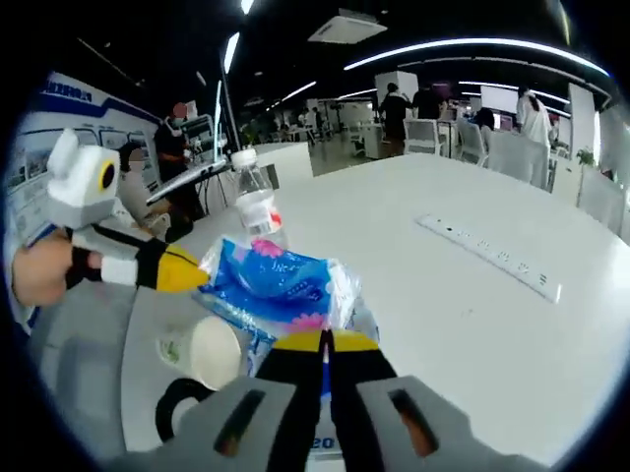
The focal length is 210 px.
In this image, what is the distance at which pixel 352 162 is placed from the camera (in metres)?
3.978

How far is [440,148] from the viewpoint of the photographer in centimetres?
215.0

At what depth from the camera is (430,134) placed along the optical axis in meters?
2.098

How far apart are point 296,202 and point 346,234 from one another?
225mm

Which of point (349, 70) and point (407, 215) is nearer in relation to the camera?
point (407, 215)

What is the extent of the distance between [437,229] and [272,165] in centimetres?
186.5

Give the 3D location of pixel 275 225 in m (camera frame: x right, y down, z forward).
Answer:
(-0.067, -0.018, 0.278)

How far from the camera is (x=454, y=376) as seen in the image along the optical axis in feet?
0.428

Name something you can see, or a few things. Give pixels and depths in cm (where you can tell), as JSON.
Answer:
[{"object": "table", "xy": [492, 344]}, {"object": "white paper cup", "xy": [206, 349], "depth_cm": 14.0}, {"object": "tissue pack", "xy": [282, 280], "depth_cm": 15.8}, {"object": "bottle", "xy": [258, 206], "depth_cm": 25.5}, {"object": "long white power strip", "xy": [487, 256], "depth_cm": 24.8}]

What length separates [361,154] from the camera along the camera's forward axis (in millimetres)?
4350

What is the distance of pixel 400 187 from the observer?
52.4 centimetres

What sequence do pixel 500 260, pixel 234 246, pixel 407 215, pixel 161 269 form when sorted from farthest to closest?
pixel 407 215 > pixel 500 260 > pixel 234 246 > pixel 161 269

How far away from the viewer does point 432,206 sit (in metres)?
0.407

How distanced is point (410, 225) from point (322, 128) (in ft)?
18.543

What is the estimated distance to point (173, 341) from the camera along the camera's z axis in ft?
0.454

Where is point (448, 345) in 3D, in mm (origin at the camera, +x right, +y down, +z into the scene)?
(126, 108, 160)

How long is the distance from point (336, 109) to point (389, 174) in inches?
214.06

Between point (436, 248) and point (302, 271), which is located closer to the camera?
point (302, 271)
